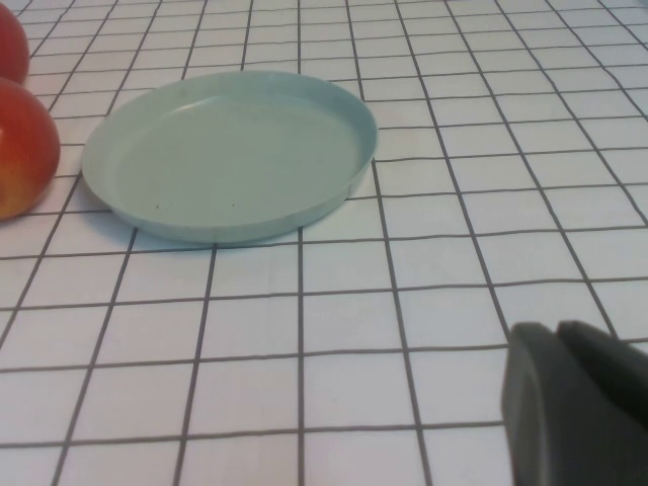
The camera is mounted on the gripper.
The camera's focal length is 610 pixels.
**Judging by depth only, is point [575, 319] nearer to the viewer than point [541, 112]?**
yes

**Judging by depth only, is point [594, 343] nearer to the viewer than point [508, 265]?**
yes

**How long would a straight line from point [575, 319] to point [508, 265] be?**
4.7cm

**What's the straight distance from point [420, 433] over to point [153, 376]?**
12.7cm

